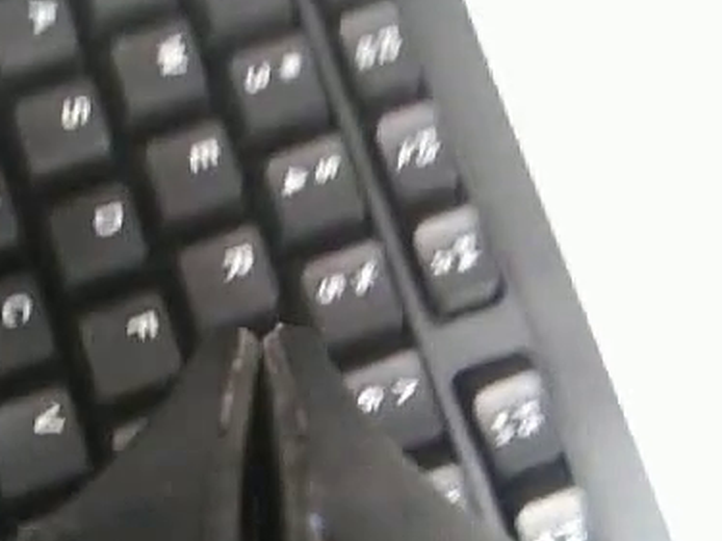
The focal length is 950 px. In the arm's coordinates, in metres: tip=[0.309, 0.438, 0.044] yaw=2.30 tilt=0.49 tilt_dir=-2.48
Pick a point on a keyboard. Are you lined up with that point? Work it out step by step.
Keyboard: at (70, 70)
Spot straight below the gripper: (241, 415)
Offset right in the image ≈ -0.031 m
Offset up in the image ≈ 0.058 m
Image right, in the arm's axes = (cos(yaw), sin(yaw)) = (cos(2.30), sin(2.30)) = (-0.666, 0.746)
Image up, in the arm's axes = (-sin(yaw), cos(yaw)) = (-0.746, -0.666)
Move = offset right × image right + offset up × image up = -0.031 × (-0.666, 0.746) + 0.058 × (-0.746, -0.666) = (-0.023, -0.062) m
New position = tip + move = (0.309, 0.438) + (-0.023, -0.062) = (0.286, 0.376) m
Length of the move = √((-0.023)² + (-0.062)²) = 0.066 m
Lined up (within 0.02 m)? 0.066 ≥ 0.02, so no
